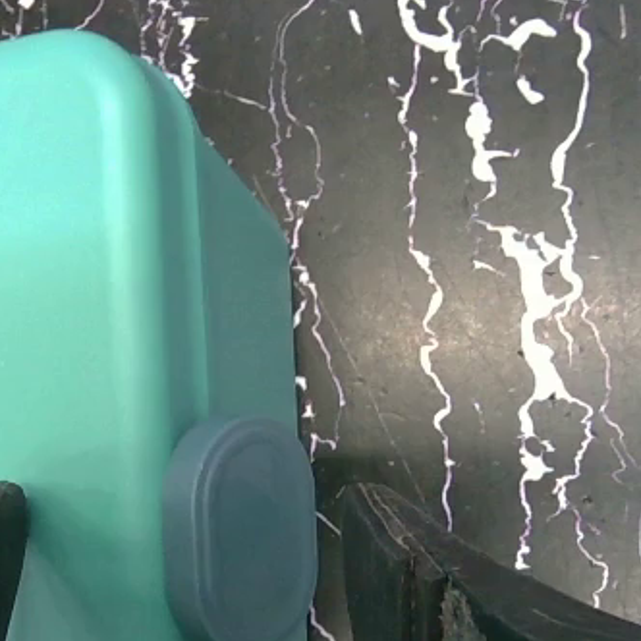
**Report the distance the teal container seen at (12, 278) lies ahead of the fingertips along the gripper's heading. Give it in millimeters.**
Approximately 36 mm.

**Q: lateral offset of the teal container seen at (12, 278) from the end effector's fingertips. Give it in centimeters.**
It comes to 3.4 cm to the left.

